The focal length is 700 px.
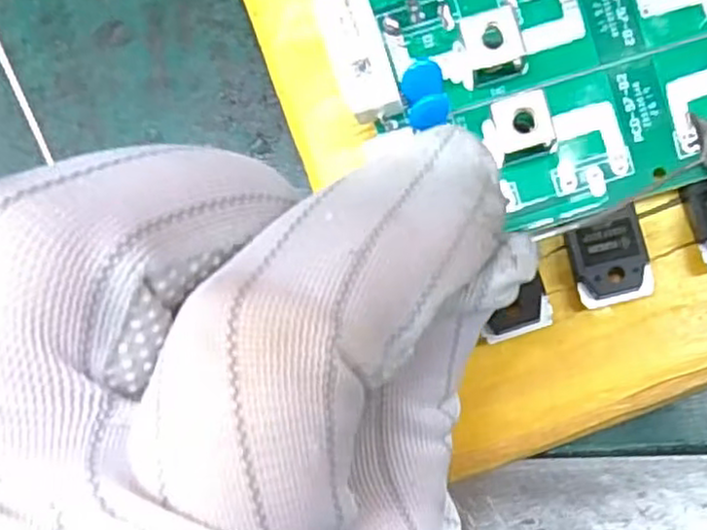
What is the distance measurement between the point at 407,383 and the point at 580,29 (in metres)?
0.083

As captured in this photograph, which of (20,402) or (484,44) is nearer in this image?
(20,402)

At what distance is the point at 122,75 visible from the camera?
18.3 cm

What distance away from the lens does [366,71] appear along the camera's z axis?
0.139 m

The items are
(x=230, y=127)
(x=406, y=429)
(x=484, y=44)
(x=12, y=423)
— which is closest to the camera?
(x=12, y=423)

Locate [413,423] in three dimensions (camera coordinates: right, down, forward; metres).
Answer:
(0.009, 0.024, 0.106)

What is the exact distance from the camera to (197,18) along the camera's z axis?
0.181m

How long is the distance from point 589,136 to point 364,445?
0.257ft

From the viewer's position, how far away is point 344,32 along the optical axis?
13.9 cm

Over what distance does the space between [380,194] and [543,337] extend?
6.7 centimetres

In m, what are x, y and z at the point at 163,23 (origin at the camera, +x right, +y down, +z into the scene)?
(-0.040, -0.053, 0.182)

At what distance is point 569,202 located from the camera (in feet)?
0.457

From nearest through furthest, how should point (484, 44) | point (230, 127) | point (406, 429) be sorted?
1. point (406, 429)
2. point (484, 44)
3. point (230, 127)

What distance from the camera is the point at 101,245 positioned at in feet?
0.263

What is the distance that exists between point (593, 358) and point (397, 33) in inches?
3.02

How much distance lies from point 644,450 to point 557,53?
9.2 centimetres

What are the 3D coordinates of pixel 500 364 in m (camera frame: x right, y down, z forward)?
(0.032, 0.021, 0.146)

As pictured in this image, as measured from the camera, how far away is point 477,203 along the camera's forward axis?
10.4 cm

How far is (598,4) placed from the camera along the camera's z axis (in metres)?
0.142

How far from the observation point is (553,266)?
146 millimetres

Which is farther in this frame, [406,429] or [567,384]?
[567,384]

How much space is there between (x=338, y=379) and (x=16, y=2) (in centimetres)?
14.6

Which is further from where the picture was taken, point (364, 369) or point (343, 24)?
point (343, 24)
